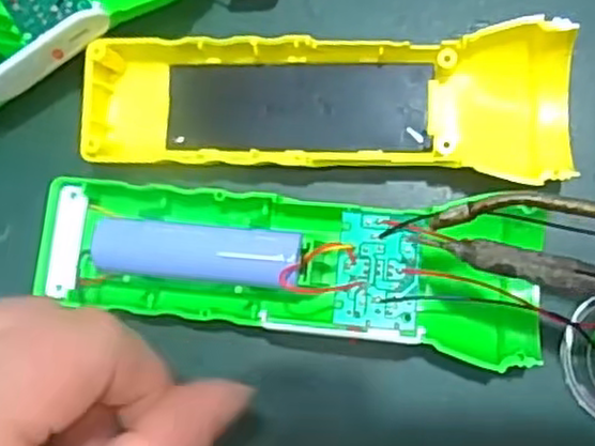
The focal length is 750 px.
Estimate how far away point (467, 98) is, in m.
0.241
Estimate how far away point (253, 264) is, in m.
0.230
